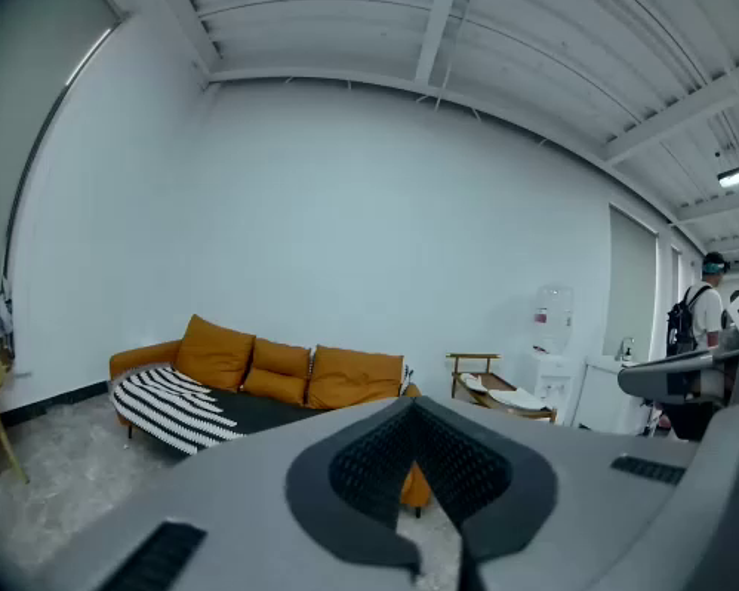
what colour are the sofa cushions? orange-brown
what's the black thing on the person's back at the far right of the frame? a backpack
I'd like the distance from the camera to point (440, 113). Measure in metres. 1.44
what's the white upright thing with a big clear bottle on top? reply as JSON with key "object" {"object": "water dispenser"}
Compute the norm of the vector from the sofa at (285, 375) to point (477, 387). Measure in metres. 1.07
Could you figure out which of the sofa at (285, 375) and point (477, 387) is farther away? sofa at (285, 375)
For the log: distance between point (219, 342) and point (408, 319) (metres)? 1.18
